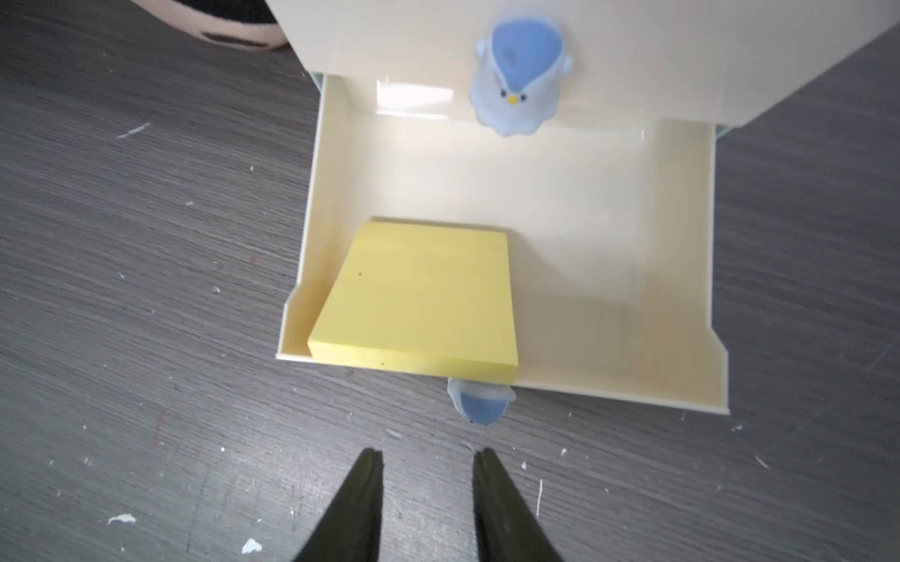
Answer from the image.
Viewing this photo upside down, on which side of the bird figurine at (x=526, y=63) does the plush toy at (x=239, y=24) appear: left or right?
Right
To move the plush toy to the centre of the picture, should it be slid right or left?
Right
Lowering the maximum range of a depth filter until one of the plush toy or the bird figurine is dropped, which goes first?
The plush toy
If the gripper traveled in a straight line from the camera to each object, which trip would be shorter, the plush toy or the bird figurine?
The bird figurine
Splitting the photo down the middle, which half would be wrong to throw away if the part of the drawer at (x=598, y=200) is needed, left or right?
Right
